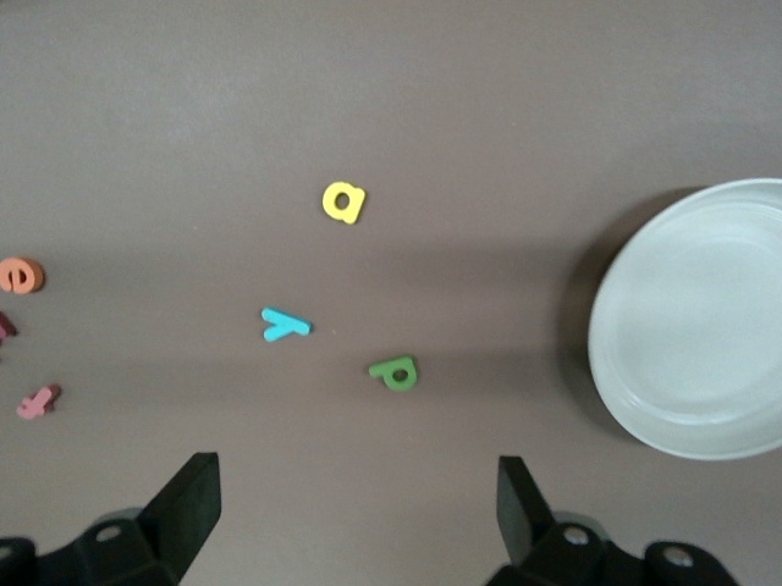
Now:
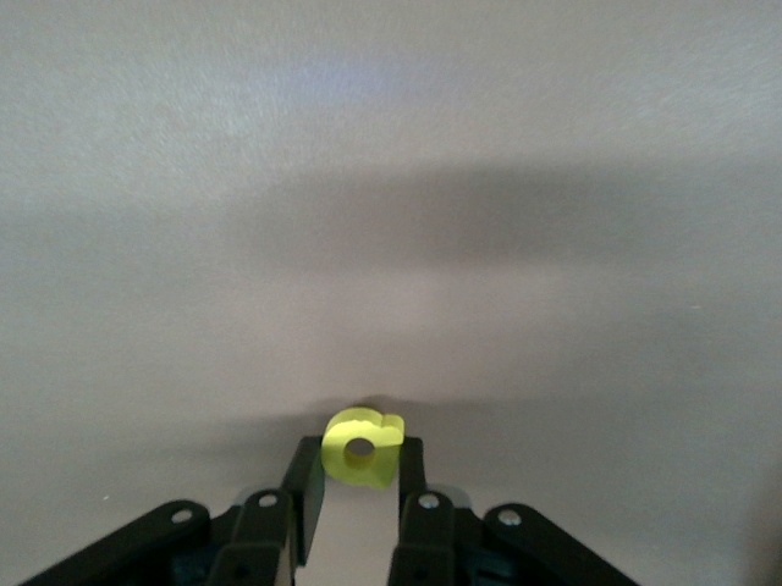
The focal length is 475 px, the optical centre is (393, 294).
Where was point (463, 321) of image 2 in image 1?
[393, 128]
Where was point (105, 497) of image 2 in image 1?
[192, 231]
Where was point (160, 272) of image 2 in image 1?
[236, 95]
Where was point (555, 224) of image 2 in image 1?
[440, 75]
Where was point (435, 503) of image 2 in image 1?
on the gripper
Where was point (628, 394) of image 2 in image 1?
[482, 176]
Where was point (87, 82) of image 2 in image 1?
out of view
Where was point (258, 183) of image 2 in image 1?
[290, 48]
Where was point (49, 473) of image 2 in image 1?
[163, 214]
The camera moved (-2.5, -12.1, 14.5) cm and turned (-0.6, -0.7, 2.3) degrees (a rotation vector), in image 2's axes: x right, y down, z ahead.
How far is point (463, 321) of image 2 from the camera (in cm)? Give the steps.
Match in image 1: (393, 128)
Lens distortion: small
Corrected for the turn = (393, 128) rotated by (0.6, 0.7, -2.3) degrees = (392, 122)
Disparity in y = 122 - 321 = -199 px
Pixels from centre = 122 - 294 = -172 px
Depth = (focal length × move down - pixels from centre × move ahead) / disparity = (475 × (-12.1) - (-172) × 14.5) / (-199) = (-5747.5 - (-2494)) / (-199) = -3253.5 / (-199) = 16.3 cm
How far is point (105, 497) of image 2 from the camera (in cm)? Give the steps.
Match in image 1: (192, 231)
Lens distortion: small
Corrected for the turn = (192, 231) rotated by (0.6, 0.7, -2.3) degrees = (196, 234)
Disparity in y = 234 - 497 = -263 px
Pixels from centre = 234 - 294 = -60 px
Depth = (focal length × move down - pixels from centre × move ahead) / disparity = (475 × (-12.1) - (-60) × 14.5) / (-263) = (-5747.5 - (-870)) / (-263) = -4877.5 / (-263) = 18.5 cm
